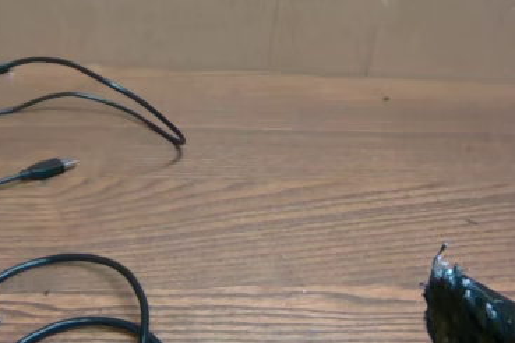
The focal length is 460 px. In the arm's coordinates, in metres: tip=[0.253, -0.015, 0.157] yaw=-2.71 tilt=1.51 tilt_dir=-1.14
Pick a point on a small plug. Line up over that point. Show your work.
Small plug: at (50, 168)
Where the gripper would land: below the picture
Error right in the picture ≈ -0.127 m
Error up in the picture ≈ 0.255 m
Picture right, in the arm's axes = (cos(yaw), sin(yaw)) = (cos(-2.71), sin(-2.71)) = (-0.908, -0.418)
Picture up, in the arm's axes = (-sin(yaw), cos(yaw)) = (0.418, -0.908)
Move = error right × picture right + error up × picture up = -0.127 × (-0.908, -0.418) + 0.255 × (0.418, -0.908) = (0.222, -0.178) m
Target = tip + move = (0.253, -0.015) + (0.222, -0.178) = (0.475, -0.193) m
Length of the move = √(0.222² + (-0.178)²) = 0.285 m
Lined up before the move (within 0.02 m)? 0.285 ≥ 0.02, so no
